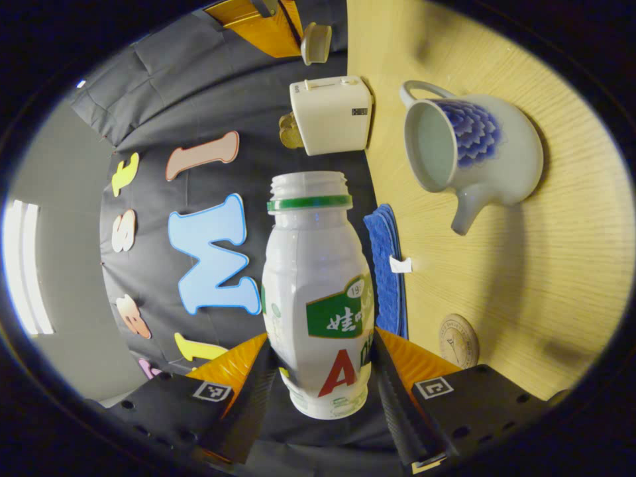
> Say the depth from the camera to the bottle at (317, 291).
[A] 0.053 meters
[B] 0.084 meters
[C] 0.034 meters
B
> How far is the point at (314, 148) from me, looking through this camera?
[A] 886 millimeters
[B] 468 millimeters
B
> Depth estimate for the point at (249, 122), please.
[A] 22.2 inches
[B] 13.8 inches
A
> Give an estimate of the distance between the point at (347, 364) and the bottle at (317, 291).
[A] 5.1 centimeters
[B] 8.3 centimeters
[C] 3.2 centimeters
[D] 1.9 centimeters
A
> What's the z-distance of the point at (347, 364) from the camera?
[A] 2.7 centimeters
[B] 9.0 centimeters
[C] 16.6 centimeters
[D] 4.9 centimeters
B
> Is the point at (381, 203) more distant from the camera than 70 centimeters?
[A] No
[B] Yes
A
